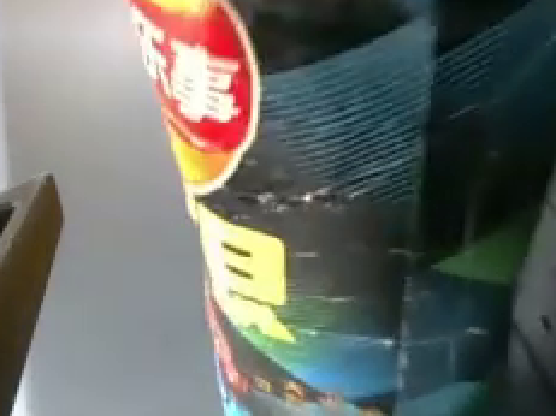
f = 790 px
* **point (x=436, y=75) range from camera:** 7.7 cm
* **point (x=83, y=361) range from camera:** 25.9 cm
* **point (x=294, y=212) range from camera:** 9.3 cm
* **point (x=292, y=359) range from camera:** 11.7 cm
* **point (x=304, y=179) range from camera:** 8.9 cm
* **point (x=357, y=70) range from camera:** 7.7 cm
